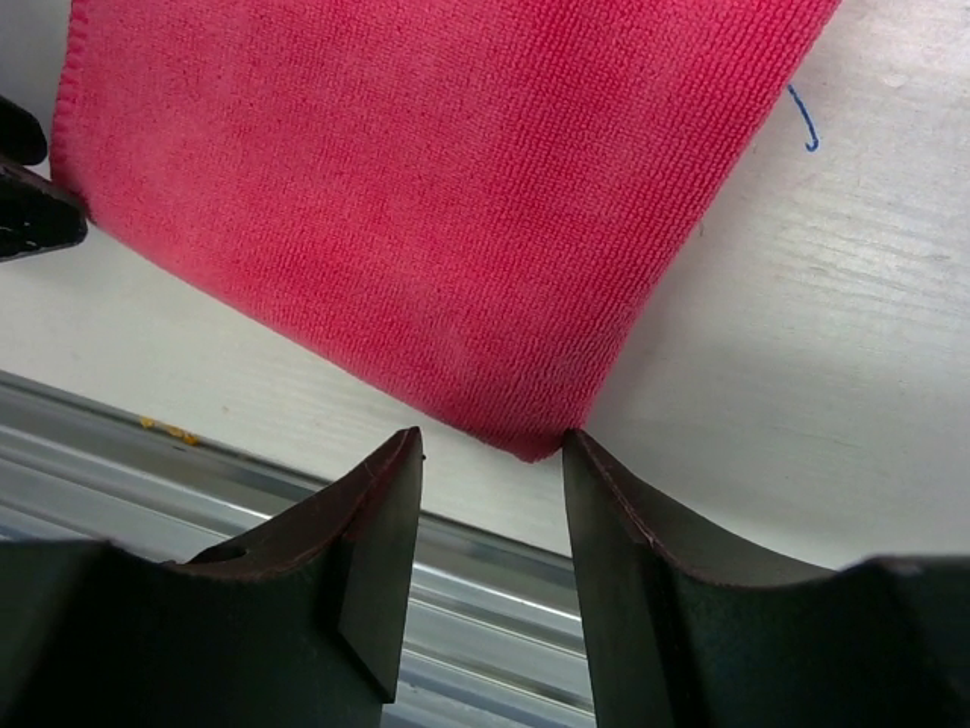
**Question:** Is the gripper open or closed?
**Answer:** The gripper at the bottom of the photo is open.

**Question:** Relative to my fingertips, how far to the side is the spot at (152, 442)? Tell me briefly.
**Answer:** Something like 12.3cm left.

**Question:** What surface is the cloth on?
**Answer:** It is on a smooth, whitish tabletop with a metal rail along its edge.

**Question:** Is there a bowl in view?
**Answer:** No, there is no bowl.

